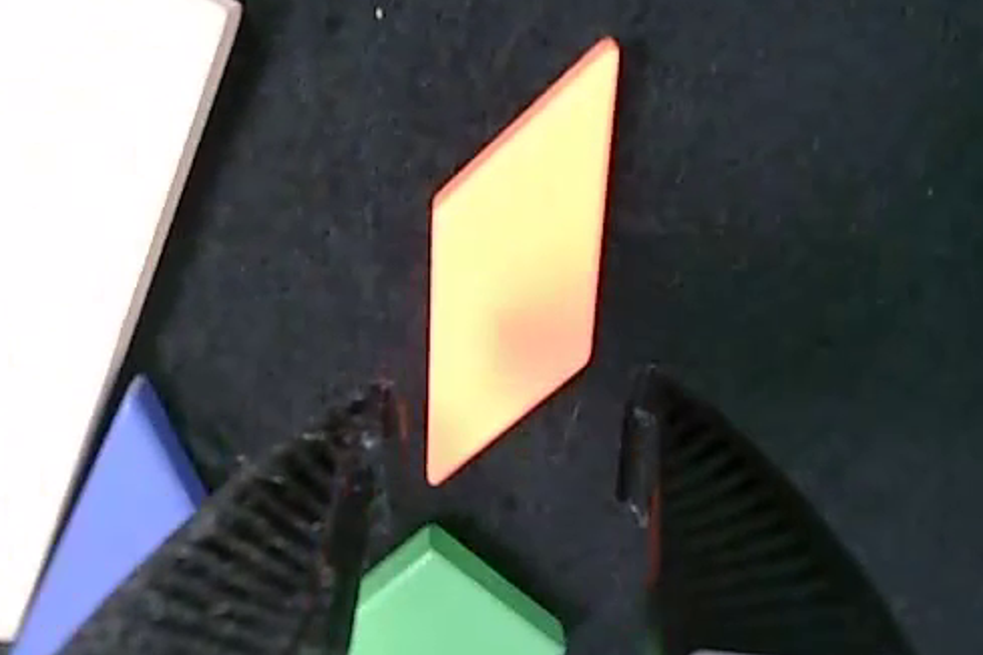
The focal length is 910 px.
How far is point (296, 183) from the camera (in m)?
0.14
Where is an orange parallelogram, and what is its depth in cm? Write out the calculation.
Position in the image: (519, 213)
Opposite edges: (432, 252), (598, 268)
Apparent span = √((598 − 432)² + (268 − 252)²) = 167 px
True span ≈ 2.7 cm
Distance from the camera = focal length × true span ÷ apparent span = 910 × 2.7 ÷ 167 = 14.7 cm
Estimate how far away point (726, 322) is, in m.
0.16
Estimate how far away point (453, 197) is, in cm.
14.3
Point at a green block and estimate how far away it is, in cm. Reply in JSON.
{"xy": [447, 639], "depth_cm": 17.1}
